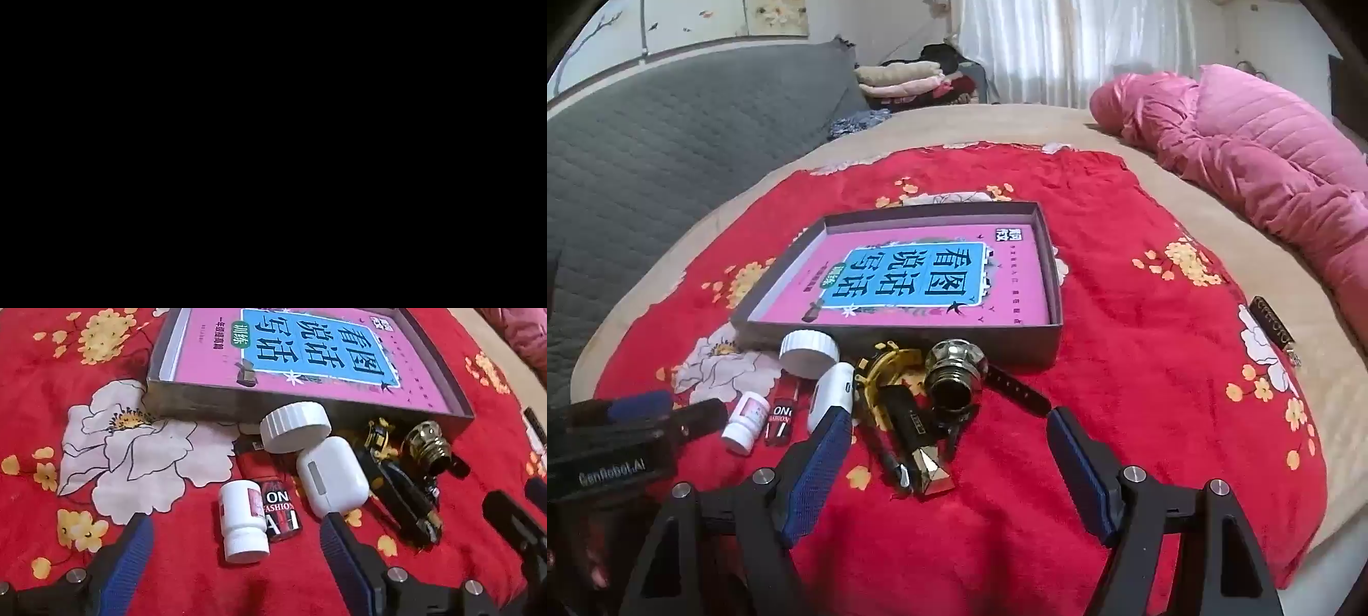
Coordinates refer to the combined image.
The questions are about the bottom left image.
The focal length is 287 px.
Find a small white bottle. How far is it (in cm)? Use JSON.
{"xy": [243, 521], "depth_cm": 15.6}
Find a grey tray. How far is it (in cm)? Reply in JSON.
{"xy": [191, 407], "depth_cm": 21.1}
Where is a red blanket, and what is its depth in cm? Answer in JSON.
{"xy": [9, 405], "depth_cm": 19.5}
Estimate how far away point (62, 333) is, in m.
0.257
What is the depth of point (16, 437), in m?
0.178
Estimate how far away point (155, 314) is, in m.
0.299
